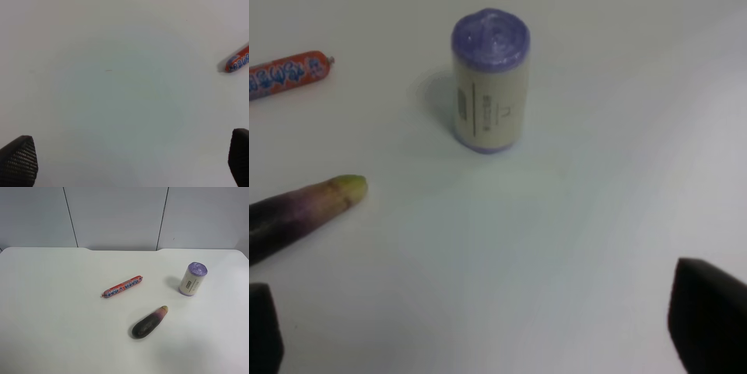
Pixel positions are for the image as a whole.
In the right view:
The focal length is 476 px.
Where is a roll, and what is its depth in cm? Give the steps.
Pixel: (489, 82)
Edge pixels: (456, 81), (528, 81)
Apparent span = 528 - 456 = 72 px
Actual span ≈ 5.8 cm
Depth = focal length × actual span / apparent span = 476 × 5.8 / 72 = 38.3 cm
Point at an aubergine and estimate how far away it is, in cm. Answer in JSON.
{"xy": [304, 211], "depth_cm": 38.2}
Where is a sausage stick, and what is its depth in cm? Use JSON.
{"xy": [283, 74], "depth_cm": 47.1}
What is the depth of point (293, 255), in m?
0.395
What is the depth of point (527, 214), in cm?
42.3
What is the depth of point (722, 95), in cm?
50.6
